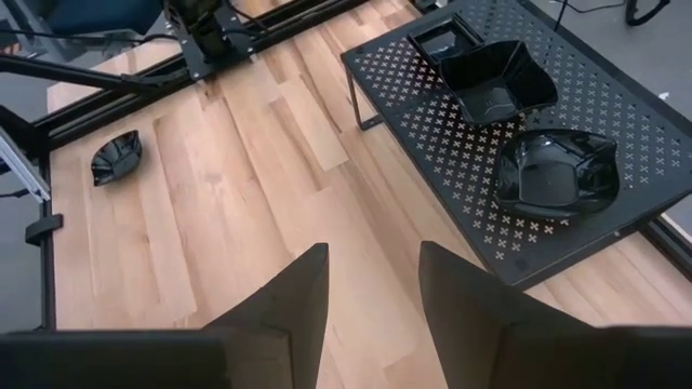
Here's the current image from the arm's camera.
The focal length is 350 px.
Question: If this photo were rotated 180 degrees, would the wavy-edged plate at pixel (x=557, y=171) end up left of centre?
Answer: yes

Question: If the image were rotated by two quarter turns, would the wavy-edged plate at pixel (x=557, y=171) sit on the right or left?
Answer: left

